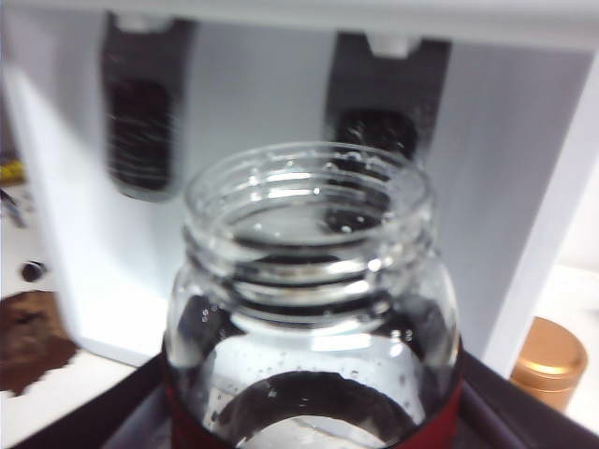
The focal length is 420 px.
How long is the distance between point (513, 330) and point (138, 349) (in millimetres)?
233

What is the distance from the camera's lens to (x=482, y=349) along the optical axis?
0.207 metres

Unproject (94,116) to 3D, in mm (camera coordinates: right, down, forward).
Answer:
(-117, -60, 239)

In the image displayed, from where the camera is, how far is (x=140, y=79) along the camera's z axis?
0.191m

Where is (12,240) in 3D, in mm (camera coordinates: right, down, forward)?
(-306, 18, 447)

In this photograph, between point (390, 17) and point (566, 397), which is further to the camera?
point (566, 397)

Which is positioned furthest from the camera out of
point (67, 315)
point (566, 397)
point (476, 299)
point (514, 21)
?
point (67, 315)

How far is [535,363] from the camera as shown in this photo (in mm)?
240

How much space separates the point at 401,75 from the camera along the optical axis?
0.540ft

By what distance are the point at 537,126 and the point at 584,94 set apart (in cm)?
1.8

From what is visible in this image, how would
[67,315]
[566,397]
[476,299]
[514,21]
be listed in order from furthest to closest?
[67,315], [566,397], [476,299], [514,21]

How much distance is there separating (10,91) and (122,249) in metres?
0.116

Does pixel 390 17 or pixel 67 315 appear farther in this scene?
pixel 67 315

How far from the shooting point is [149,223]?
0.292 meters

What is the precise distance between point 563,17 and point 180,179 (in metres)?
0.169

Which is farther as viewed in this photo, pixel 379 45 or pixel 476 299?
pixel 476 299

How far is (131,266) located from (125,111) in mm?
136

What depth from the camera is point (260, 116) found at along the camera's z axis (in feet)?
0.668

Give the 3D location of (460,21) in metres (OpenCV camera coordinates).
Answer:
(0.049, -0.063, 0.133)

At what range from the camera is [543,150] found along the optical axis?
0.159 meters

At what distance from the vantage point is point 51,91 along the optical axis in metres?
0.221

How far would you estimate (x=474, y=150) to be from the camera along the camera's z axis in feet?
0.586

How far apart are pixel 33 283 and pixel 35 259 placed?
45 mm
